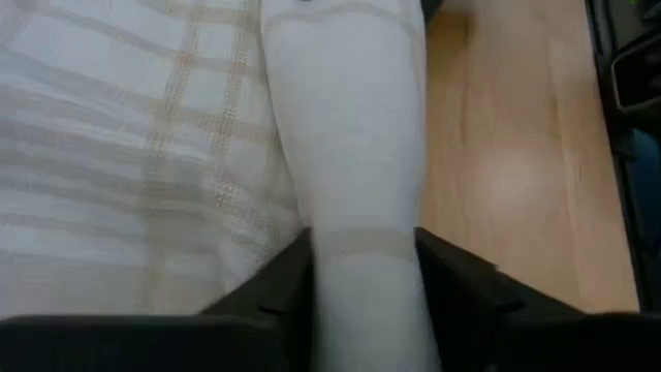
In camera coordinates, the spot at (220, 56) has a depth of 0.13 m.
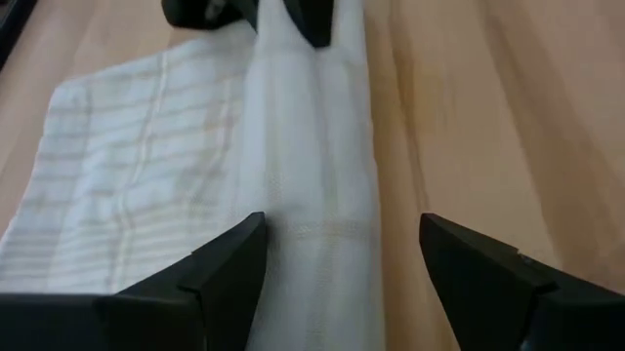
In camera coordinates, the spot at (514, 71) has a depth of 0.15 m.
